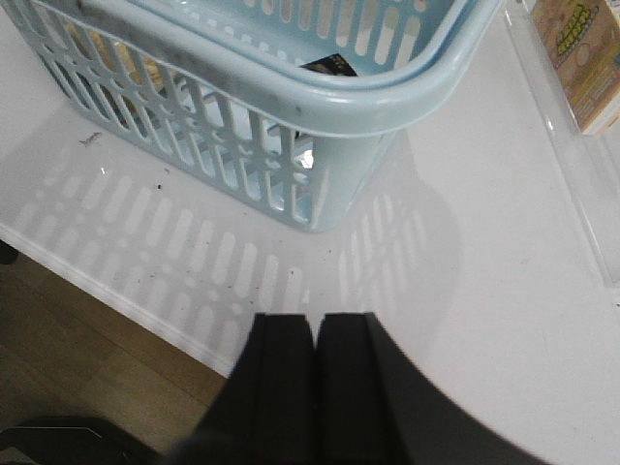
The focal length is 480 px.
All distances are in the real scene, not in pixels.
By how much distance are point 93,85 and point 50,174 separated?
9.5 centimetres

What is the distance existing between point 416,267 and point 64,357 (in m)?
0.978

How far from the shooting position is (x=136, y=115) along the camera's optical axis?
1.222 feet

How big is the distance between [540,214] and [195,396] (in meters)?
0.879

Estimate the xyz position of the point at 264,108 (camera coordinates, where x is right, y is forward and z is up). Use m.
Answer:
(-0.018, 0.199, 0.047)

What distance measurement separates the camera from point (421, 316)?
34.5 centimetres

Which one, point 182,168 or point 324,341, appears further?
point 182,168

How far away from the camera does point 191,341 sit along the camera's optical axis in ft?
1.065

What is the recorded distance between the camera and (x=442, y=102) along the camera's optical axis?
208 mm

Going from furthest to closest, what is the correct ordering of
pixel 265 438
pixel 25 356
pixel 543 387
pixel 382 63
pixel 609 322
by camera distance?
pixel 25 356 → pixel 382 63 → pixel 609 322 → pixel 543 387 → pixel 265 438

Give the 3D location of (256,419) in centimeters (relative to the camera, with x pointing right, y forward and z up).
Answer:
(-0.8, 7.6, -3.1)

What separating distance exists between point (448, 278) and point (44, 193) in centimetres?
31.5

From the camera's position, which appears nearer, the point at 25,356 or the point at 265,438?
the point at 265,438

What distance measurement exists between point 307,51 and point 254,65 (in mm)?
271

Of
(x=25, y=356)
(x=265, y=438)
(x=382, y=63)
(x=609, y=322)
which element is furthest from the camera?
(x=25, y=356)

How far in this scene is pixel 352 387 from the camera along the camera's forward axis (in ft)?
0.284

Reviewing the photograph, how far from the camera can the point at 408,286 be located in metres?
0.355

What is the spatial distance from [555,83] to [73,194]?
43.7cm

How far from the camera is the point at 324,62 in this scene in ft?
1.345

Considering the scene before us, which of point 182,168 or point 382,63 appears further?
point 382,63

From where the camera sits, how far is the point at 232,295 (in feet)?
1.120

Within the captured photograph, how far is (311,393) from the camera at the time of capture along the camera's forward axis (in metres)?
0.085

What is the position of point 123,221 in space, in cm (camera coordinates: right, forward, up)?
(-13.9, 36.2, 0.0)
